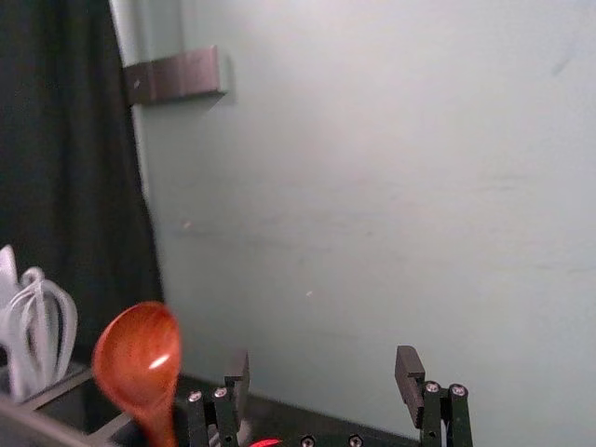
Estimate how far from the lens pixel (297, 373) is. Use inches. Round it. ~33 inches
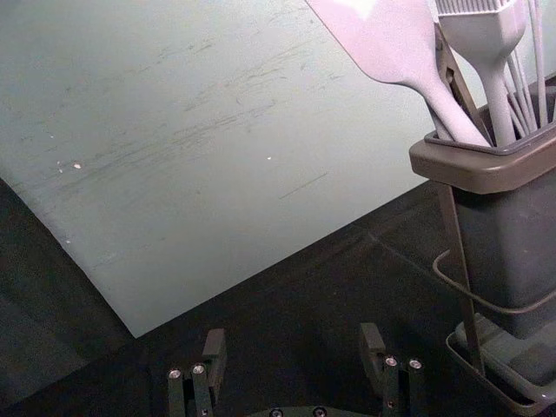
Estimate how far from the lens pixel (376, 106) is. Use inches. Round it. ~29 inches
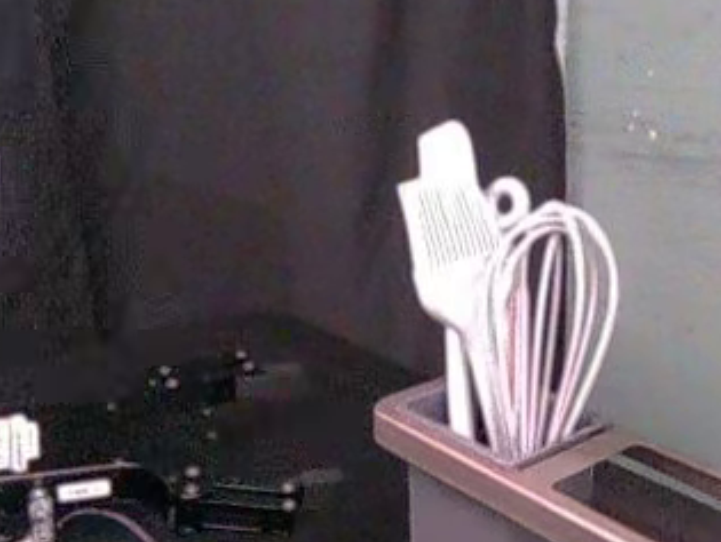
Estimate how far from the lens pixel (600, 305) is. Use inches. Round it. ~38 inches
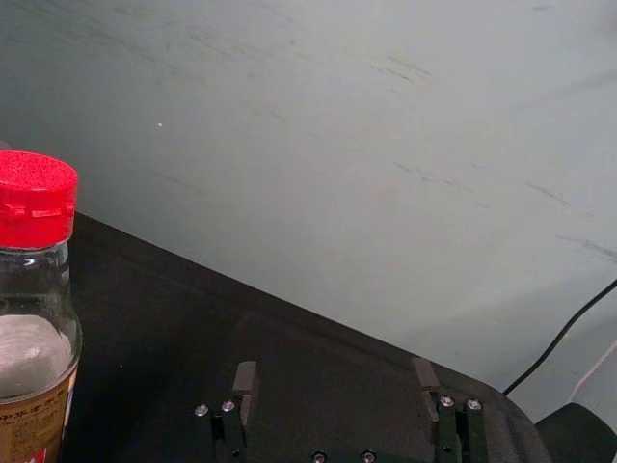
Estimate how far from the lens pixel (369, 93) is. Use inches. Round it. ~24 inches
